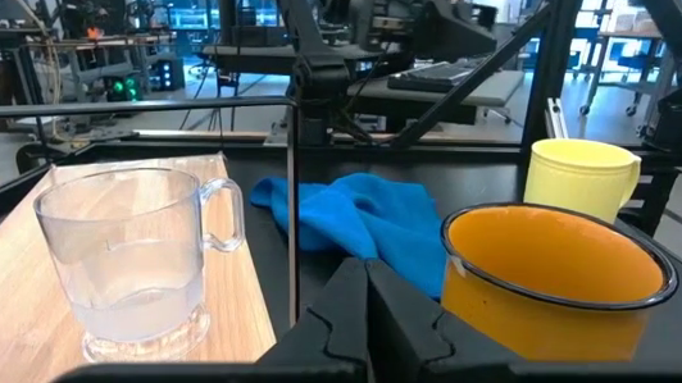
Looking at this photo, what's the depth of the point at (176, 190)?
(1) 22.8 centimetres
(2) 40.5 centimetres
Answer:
1
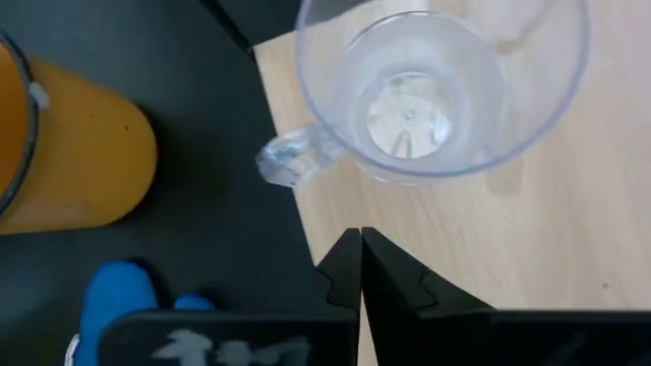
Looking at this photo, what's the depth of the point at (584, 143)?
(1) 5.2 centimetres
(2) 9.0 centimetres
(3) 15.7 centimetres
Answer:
3
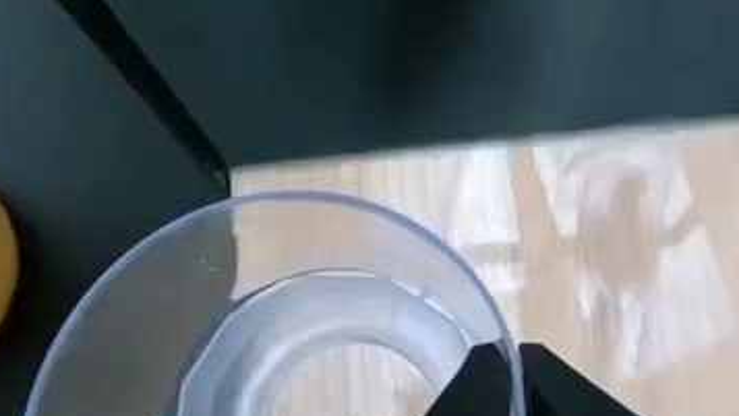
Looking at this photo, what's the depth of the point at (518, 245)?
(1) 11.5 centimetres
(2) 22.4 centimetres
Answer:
2
